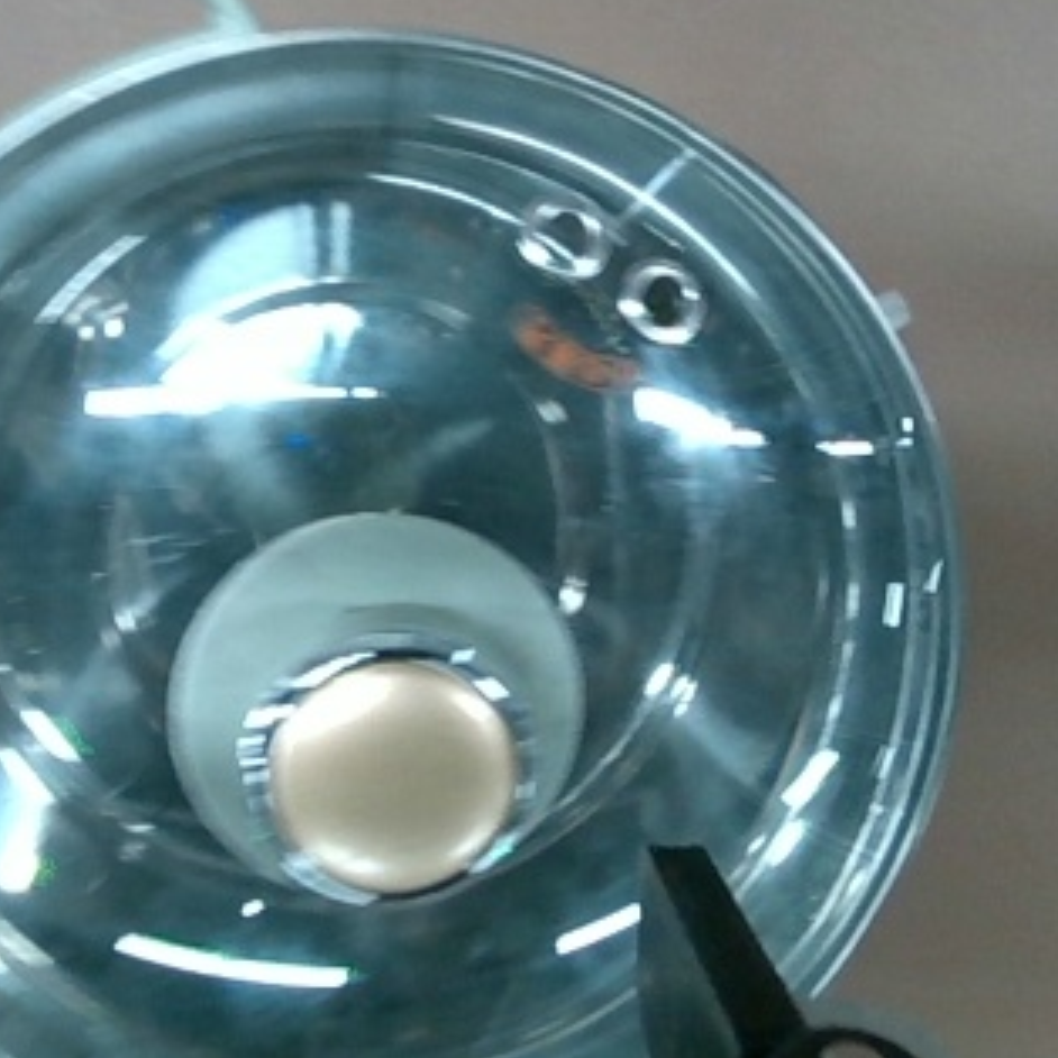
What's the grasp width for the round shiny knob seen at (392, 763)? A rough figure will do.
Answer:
4cm
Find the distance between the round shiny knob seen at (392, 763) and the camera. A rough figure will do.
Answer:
20cm
